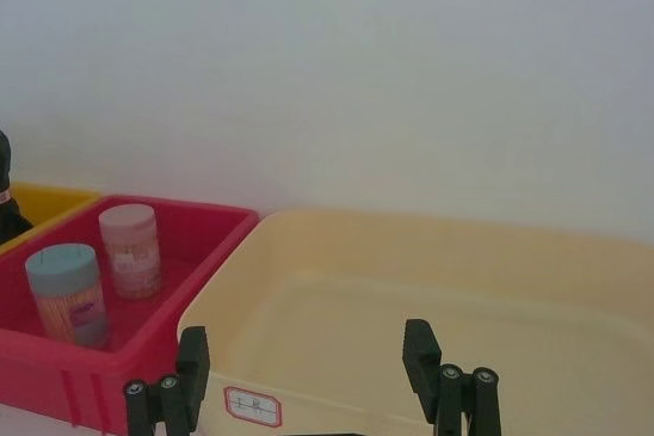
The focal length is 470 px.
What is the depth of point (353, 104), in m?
0.41
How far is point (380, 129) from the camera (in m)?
0.42
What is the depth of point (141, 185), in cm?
50.7
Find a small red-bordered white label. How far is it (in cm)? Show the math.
Position in the image: (251, 403)
Endpoints: (223, 400), (282, 414)
Size in the image = √((282 − 223)² + (414 − 400)²) = 61 px
True size ≈ 3.3 cm
Distance = focal length × true size / size in the image = 470 × 3.3 / 61 = 25.4 cm
